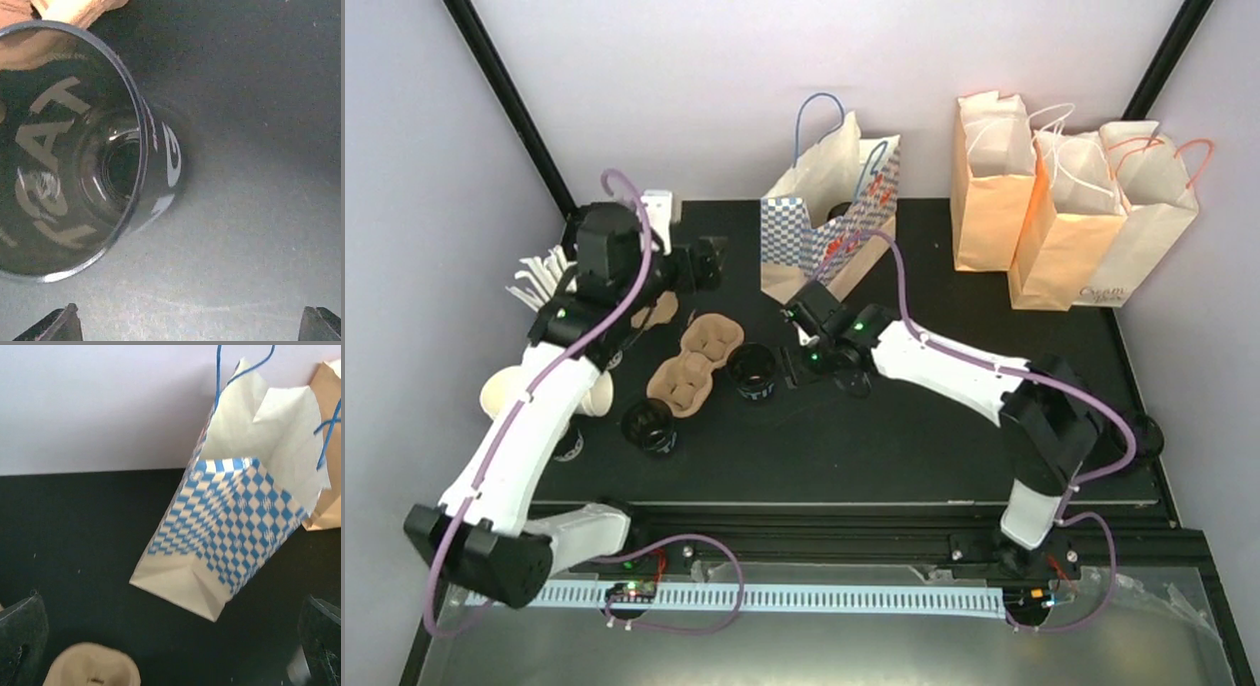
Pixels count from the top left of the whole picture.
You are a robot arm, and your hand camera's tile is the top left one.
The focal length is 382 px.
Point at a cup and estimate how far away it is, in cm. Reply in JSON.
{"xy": [58, 151], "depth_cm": 19.3}
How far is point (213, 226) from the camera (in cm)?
20.5
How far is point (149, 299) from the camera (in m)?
0.215
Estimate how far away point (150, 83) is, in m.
0.215
